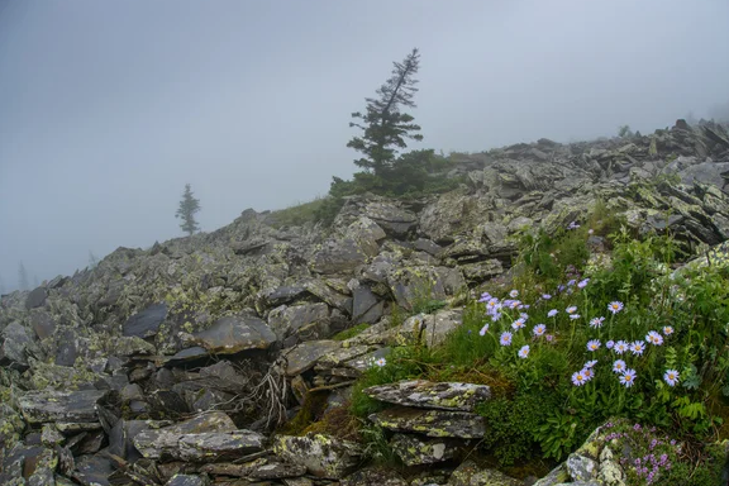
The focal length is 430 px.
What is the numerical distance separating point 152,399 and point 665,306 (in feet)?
27.7

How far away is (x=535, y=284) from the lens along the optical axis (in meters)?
6.78

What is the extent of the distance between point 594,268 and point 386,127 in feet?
53.8

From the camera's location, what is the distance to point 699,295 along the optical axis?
4.17 metres

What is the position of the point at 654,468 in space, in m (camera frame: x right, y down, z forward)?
(2.41, 1.88, 3.53)

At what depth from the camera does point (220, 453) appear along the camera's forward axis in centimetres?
622

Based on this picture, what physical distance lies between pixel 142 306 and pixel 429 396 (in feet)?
34.5

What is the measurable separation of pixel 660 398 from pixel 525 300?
232 centimetres

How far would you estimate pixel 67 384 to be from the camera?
9.32 m

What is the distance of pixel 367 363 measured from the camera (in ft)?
22.5

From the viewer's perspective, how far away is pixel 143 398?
845 cm

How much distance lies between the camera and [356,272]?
461 inches

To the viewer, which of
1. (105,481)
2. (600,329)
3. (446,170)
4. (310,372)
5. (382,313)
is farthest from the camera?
(446,170)

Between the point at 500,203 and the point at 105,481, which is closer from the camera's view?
the point at 105,481

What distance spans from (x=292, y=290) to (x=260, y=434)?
4732mm

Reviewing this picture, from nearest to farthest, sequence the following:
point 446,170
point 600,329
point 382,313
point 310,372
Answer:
1. point 600,329
2. point 310,372
3. point 382,313
4. point 446,170

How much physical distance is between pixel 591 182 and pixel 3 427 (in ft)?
58.8

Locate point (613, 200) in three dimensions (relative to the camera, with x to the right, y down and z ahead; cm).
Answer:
(674, -115, 1156)

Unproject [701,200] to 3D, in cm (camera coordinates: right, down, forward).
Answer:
(935, -118, 1181)

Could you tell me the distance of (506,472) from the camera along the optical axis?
4570 millimetres

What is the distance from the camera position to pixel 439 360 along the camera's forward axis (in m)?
5.76

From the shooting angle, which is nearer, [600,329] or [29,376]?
[600,329]

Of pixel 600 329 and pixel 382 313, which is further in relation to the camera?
pixel 382 313
